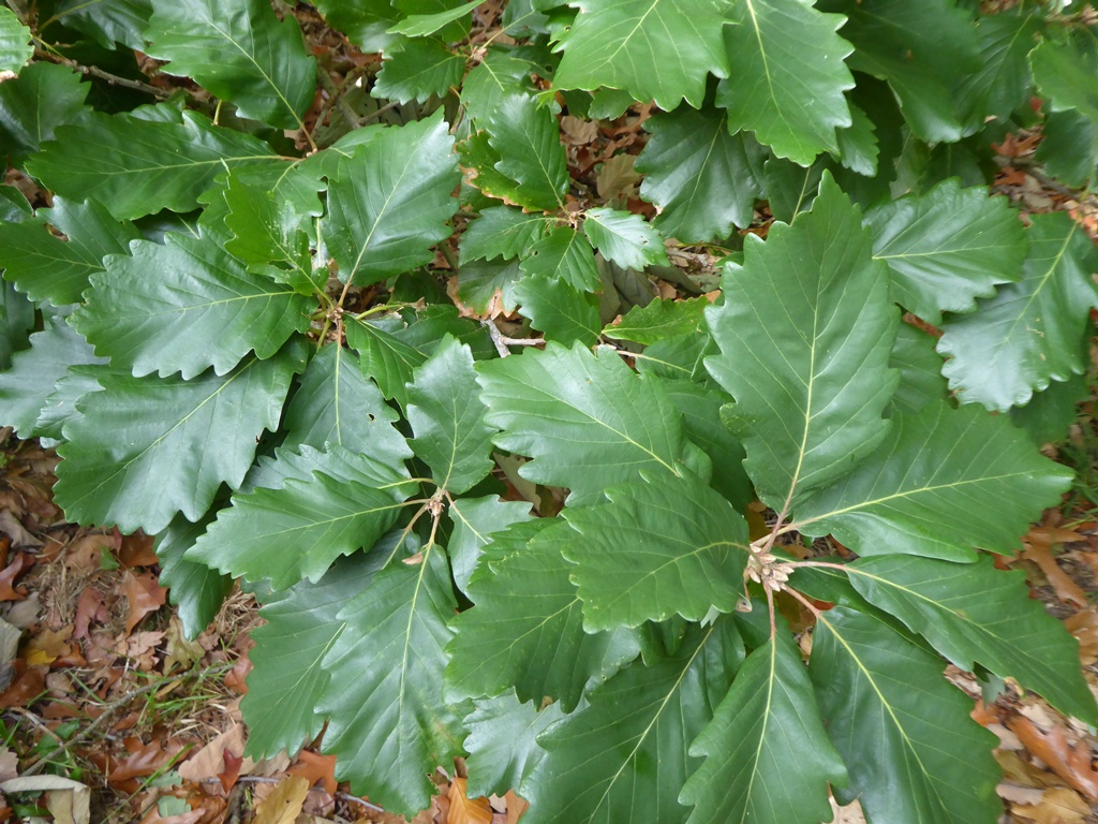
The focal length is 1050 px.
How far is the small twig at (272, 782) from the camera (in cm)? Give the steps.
Edges: (229, 798), (383, 809)
Actual size ≈ 15.0 cm
Apparent size = sqrt((383 - 229)^2 + (809 - 798)^2) = 154 px
Distance from the camera = focal length * actual size / apparent size = 1050 * 15.0 / 154 = 102.3 cm
